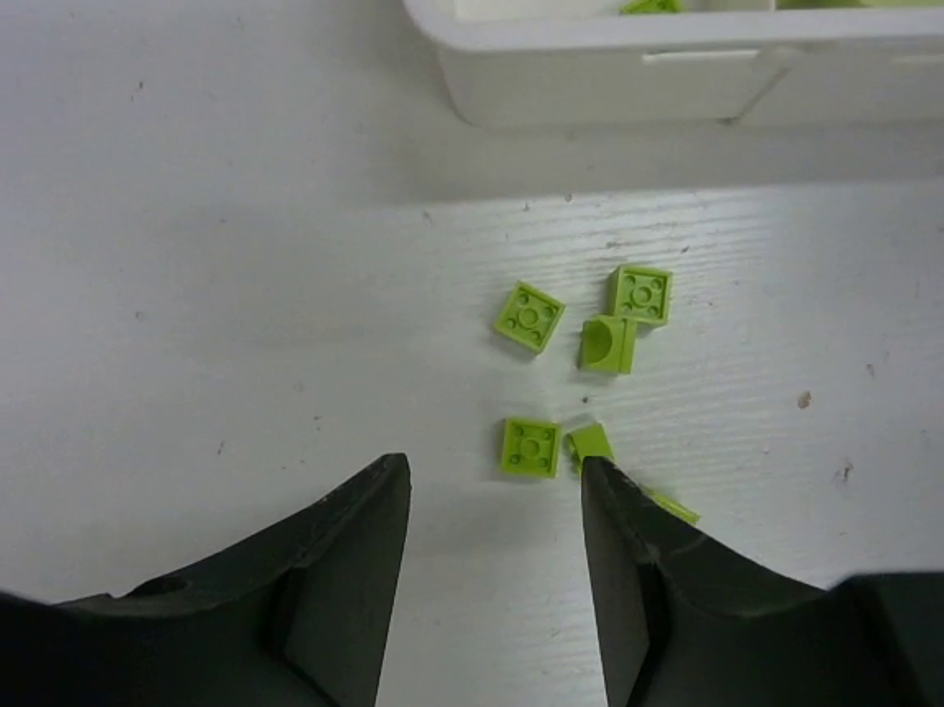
what side of the lime-green brick at [641, 291] is the gripper on, horizontally speaking, in this image?
=> left
Say the robot moves its gripper 0.03 meters forward in the direction it's pointing. Would the fingertips end up past where they'd be level with the small green brick at [531, 315]? Yes or no?
=> no
